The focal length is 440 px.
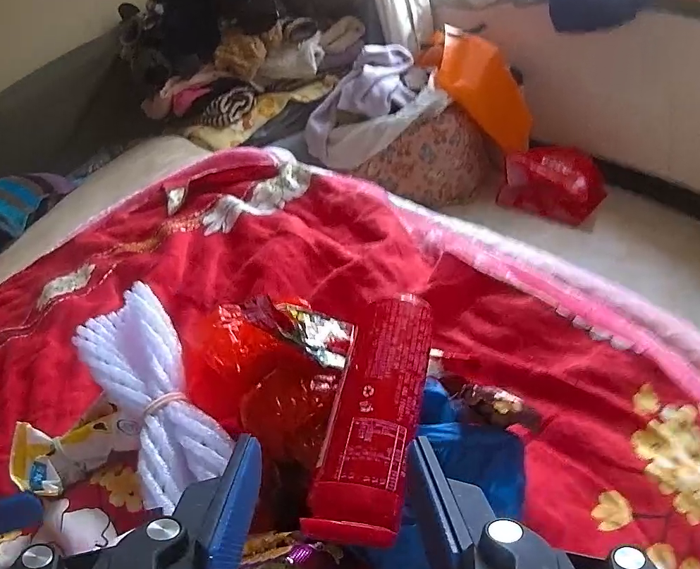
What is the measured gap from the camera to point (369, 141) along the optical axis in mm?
1309

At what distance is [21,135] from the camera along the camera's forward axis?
4.911ft

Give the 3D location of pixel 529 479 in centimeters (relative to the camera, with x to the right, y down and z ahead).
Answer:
(7.7, 8.0, 15.9)

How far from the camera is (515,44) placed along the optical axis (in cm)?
129.7

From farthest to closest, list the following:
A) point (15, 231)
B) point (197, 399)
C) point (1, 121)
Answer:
point (1, 121) → point (15, 231) → point (197, 399)

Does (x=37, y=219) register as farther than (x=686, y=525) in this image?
Yes

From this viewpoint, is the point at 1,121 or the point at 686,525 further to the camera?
the point at 1,121

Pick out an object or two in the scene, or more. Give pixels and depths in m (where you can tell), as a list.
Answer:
- red flowered blanket (323, 245): 0.312 m
- red cylindrical tube (376, 414): 0.135 m
- orange bag (486, 83): 1.216 m
- red bag (549, 182): 1.215 m
- band (164, 401)
- blue bag (479, 462): 0.137 m

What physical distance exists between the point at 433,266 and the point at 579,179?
1.169m

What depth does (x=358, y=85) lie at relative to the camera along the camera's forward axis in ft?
4.281

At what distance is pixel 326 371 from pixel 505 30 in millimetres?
1586

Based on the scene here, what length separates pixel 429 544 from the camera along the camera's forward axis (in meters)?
0.079

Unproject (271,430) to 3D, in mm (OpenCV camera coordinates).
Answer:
(-32, 58, 165)

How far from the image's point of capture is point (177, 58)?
1369 millimetres

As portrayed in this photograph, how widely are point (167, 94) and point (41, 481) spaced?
158.2 centimetres

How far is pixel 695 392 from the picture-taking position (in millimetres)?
168

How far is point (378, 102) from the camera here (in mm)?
1284

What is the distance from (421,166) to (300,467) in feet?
4.168
